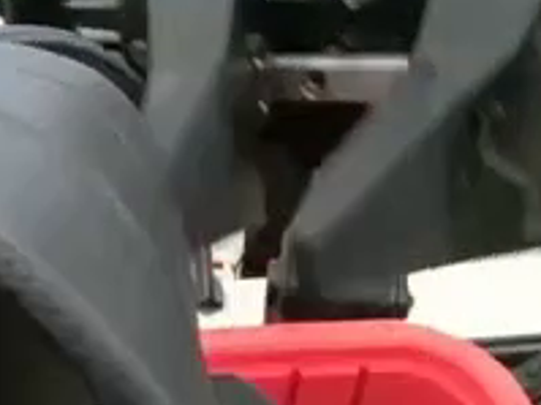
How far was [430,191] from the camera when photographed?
16.0 cm

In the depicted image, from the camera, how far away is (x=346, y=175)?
15.0 cm

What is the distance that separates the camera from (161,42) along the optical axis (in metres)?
0.185

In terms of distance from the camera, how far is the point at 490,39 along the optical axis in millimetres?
164

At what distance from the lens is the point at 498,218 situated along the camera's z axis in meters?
0.173

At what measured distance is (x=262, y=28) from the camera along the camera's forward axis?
0.670 feet

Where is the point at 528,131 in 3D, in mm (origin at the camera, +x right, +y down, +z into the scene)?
(46, -13, 172)

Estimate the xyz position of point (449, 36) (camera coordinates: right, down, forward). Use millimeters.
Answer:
(31, -29, 166)

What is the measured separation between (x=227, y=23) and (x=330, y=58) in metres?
0.026

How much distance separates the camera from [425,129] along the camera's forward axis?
0.512 feet

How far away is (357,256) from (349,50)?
6.9 centimetres

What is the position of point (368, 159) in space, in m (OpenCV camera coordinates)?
(0.015, -0.007, 0.152)

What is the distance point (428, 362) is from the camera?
15.70 inches

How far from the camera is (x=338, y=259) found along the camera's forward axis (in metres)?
0.147
